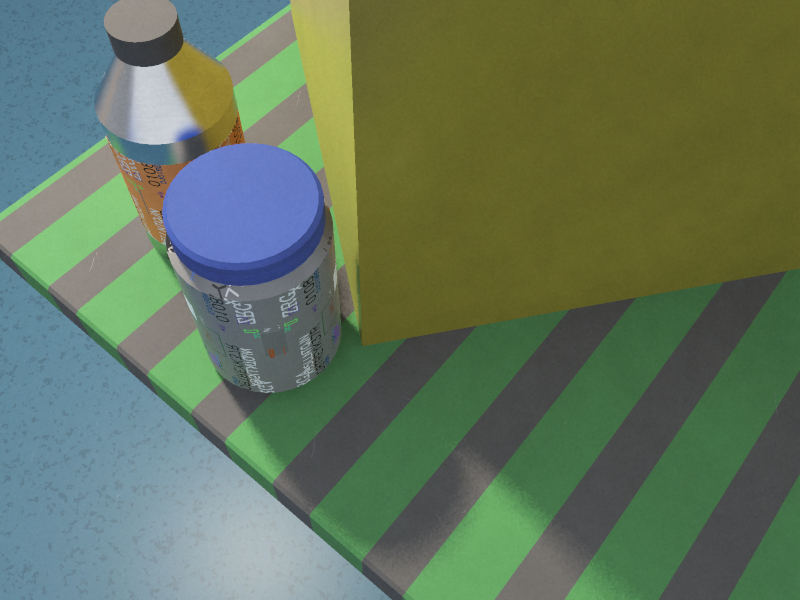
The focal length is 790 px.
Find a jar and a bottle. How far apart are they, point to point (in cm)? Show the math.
Jar: at (256, 264), depth ~ 30.1 cm
Bottle: at (160, 104), depth ~ 34.4 cm
Gap across the image ~ 8.7 cm
Depth gap = 34.4 - 30.1 = 4.3 cm
Distance = sqrt(gap across the image**2 + depth gap**2) = sqrt(8.7**2 + 4.3**2) = 9.7 cm
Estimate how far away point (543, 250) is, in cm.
36.8
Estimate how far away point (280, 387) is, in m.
0.385
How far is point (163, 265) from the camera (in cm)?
43.3
